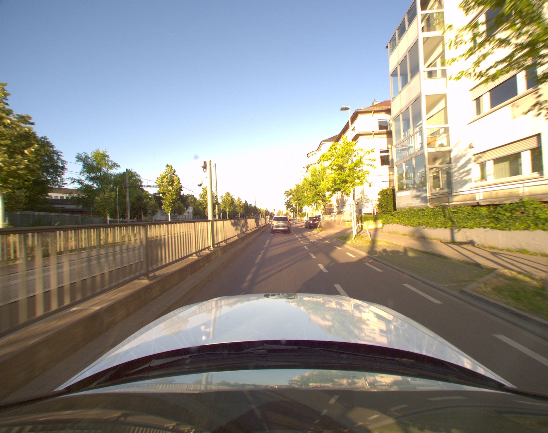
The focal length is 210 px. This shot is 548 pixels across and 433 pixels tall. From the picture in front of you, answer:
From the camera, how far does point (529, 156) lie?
7.79m

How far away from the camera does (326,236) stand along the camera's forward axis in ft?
48.7

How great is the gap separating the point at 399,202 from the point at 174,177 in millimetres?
17595

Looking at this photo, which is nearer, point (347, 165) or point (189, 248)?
point (189, 248)

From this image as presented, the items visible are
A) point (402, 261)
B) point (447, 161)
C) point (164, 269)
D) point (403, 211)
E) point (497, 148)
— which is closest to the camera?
point (164, 269)

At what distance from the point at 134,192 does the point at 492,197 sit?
76132 mm

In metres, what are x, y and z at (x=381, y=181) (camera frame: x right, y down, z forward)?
(11.38, -3.68, 22.44)

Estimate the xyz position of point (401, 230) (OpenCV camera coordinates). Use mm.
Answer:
(7355, 913, 12200)

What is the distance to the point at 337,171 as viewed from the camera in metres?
12.9

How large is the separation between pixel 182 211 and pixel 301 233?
3831 cm

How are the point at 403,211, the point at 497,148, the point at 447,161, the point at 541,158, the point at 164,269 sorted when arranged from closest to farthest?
the point at 164,269 → the point at 541,158 → the point at 497,148 → the point at 447,161 → the point at 403,211

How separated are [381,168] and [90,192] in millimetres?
72902

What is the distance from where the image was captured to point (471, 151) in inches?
377

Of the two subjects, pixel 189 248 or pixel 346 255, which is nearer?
pixel 189 248

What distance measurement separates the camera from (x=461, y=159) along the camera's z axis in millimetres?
10188

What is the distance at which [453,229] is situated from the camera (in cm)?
845

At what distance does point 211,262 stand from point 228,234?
3044 millimetres

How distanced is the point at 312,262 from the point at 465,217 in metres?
6.66

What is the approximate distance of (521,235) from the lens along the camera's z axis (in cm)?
607

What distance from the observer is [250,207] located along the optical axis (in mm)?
57417

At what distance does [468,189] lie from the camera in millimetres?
8363

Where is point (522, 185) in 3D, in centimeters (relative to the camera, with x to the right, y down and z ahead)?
(915, -108, 766)

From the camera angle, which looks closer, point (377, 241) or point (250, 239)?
point (377, 241)
